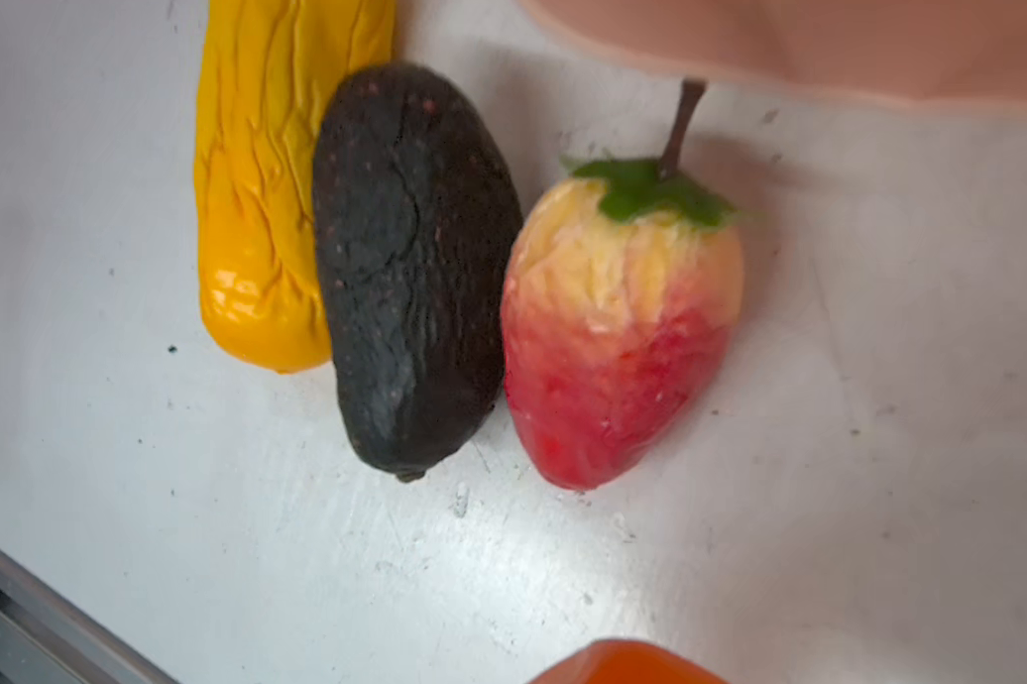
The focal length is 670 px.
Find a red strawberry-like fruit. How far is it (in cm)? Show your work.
Location: (626, 262)
Edge pixels: (503, 293), (742, 279)
Apparent size = sqrt((742 - 503)^2 + (293 - 279)^2) = 239 px
True size: about 4.9 cm
Distance from the camera = focal length * true size / apparent size = 670 * 4.9 / 239 = 13.7 cm
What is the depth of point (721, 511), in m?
0.170
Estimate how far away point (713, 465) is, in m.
0.170
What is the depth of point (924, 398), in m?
0.153
